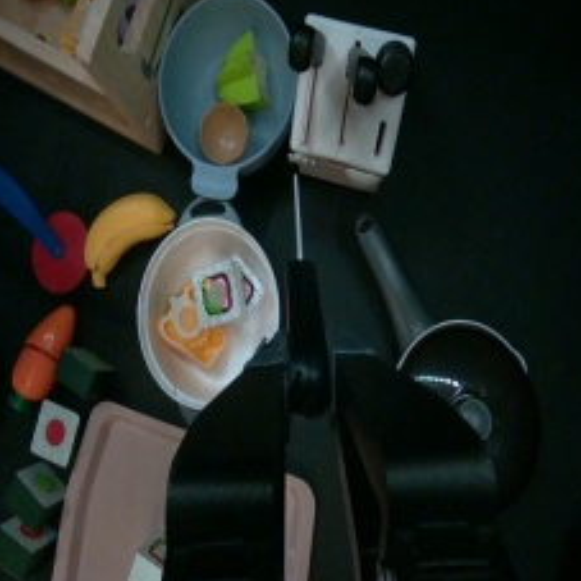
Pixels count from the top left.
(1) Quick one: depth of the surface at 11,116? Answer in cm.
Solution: 39.6 cm
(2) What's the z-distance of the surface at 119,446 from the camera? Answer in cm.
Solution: 35.4 cm
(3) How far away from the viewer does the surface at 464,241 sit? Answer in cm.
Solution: 35.4 cm
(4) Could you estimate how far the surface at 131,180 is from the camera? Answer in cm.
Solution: 38.0 cm
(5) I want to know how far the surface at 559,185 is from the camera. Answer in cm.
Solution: 35.2 cm
